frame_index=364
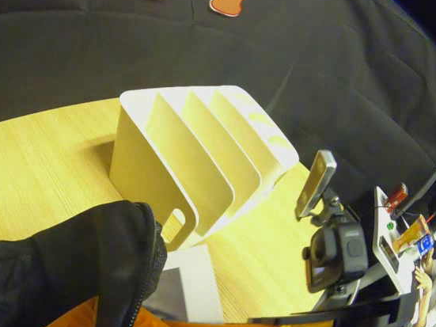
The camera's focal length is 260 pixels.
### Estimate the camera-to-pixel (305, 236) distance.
67.9 centimetres

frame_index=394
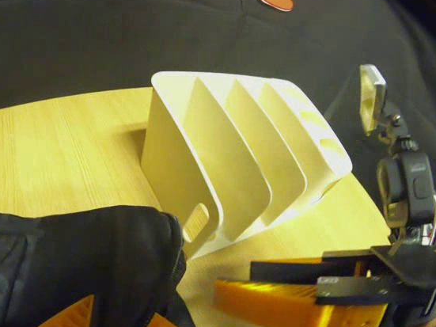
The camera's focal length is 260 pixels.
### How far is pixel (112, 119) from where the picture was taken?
54.0 centimetres

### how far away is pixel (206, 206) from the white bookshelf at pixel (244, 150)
10.9 centimetres

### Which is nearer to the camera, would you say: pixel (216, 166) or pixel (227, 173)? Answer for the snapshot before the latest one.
pixel (216, 166)

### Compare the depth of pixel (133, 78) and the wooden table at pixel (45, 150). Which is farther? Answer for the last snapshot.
pixel (133, 78)

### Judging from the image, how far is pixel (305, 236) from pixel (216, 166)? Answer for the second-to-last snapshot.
43.4 centimetres

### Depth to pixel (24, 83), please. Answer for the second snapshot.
42.4 centimetres

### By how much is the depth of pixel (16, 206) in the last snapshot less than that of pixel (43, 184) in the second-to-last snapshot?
8.6 centimetres

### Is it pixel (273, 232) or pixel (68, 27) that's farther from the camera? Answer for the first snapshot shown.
pixel (273, 232)

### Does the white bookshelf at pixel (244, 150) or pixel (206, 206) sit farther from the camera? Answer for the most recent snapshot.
the white bookshelf at pixel (244, 150)

